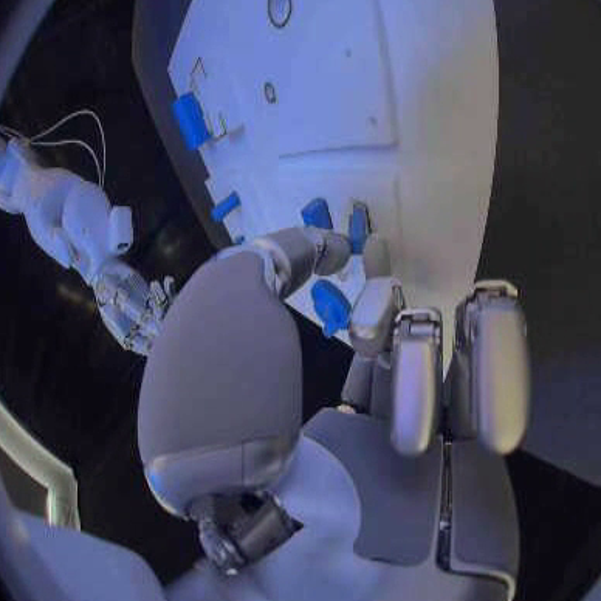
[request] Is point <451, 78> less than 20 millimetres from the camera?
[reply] No
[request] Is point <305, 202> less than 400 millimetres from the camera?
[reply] Yes
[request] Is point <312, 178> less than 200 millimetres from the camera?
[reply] Yes
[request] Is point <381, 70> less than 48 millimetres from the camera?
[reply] No
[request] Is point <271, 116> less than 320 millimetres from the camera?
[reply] Yes
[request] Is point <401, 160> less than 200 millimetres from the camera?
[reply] Yes
